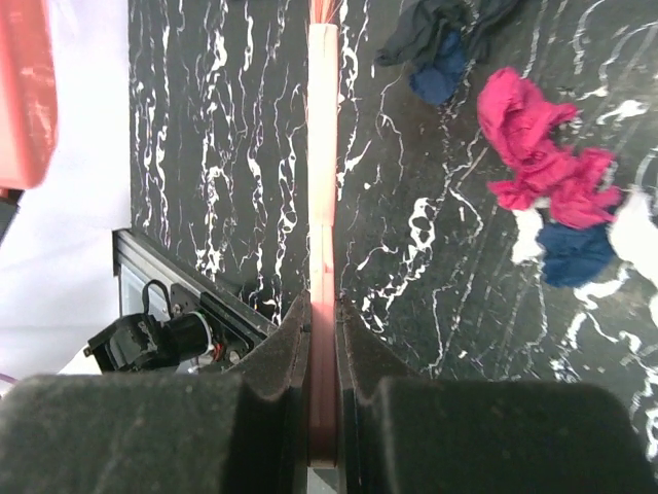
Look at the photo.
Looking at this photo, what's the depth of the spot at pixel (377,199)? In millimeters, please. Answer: 355 mm
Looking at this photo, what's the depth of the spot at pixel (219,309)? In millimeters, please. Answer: 562 mm
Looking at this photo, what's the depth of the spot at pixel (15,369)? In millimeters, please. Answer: 698 mm
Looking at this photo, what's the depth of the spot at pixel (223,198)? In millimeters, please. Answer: 509 mm
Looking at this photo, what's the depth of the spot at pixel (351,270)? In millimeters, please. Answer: 390 mm
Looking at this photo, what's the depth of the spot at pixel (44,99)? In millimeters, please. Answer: 193 mm
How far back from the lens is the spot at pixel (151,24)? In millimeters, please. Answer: 548 mm
